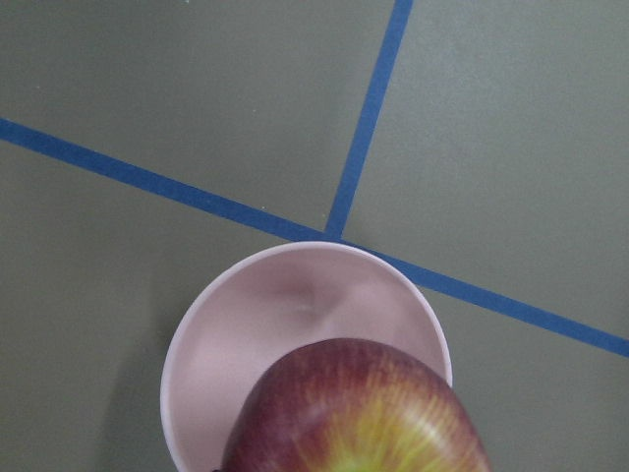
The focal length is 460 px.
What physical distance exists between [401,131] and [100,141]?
0.160 m

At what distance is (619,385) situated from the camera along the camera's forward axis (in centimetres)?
27.4

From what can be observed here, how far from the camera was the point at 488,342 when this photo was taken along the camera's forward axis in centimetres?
26.2

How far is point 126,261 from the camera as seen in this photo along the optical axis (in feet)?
0.763

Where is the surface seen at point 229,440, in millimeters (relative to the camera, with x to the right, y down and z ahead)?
(-27, 63, 143)

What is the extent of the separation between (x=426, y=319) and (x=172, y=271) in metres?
0.129

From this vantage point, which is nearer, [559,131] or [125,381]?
[125,381]

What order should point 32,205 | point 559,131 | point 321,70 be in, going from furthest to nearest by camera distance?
point 559,131 > point 321,70 > point 32,205

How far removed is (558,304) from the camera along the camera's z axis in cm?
26.9

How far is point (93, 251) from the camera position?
0.231 meters

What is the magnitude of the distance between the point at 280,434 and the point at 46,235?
0.167 meters

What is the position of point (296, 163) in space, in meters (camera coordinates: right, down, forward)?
(-0.010, -0.040, 0.248)

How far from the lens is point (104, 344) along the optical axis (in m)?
0.230

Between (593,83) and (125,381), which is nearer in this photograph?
(125,381)

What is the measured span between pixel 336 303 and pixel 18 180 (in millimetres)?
170

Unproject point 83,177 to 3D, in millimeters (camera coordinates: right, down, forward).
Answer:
(-117, -31, 231)

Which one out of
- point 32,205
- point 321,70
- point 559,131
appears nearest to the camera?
point 32,205

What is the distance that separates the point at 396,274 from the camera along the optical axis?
20.8 centimetres

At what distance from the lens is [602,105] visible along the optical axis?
27.7 centimetres

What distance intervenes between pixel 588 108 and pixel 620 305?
0.121 meters

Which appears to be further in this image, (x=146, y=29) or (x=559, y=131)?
(x=559, y=131)

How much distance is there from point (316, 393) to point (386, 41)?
20.3 cm

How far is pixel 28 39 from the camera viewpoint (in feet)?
0.749
